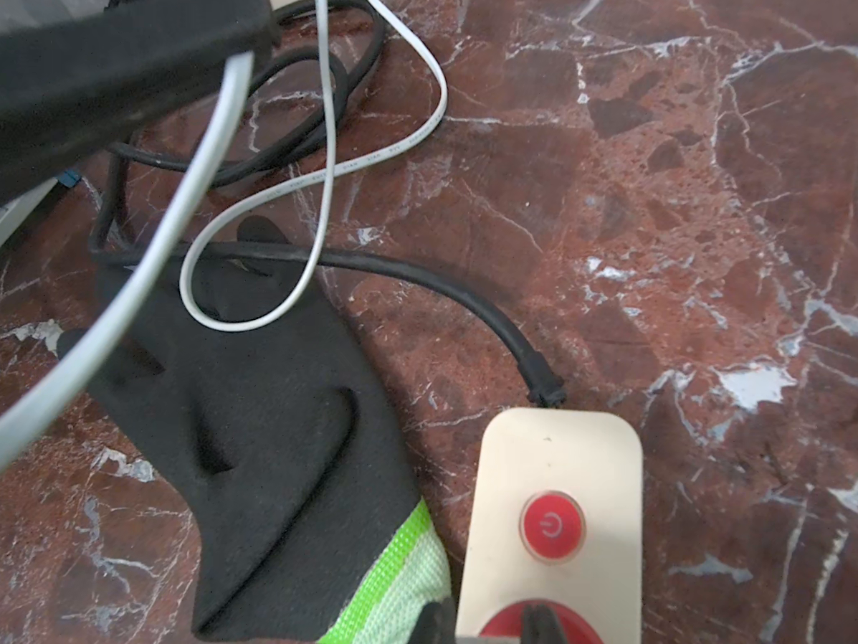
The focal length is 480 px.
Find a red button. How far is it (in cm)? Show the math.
Position in the image: (554, 523)
Edges: (520, 526), (583, 526)
Apparent size = 583 − 520 = 63 px
Actual size ≈ 1.7 cm
Distance from the camera = focal length × actual size ÷ apparent size = 480 × 1.7 ÷ 63 = 13.0 cm
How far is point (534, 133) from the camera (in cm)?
23.1
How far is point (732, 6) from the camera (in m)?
0.23
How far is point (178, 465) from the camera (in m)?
0.18
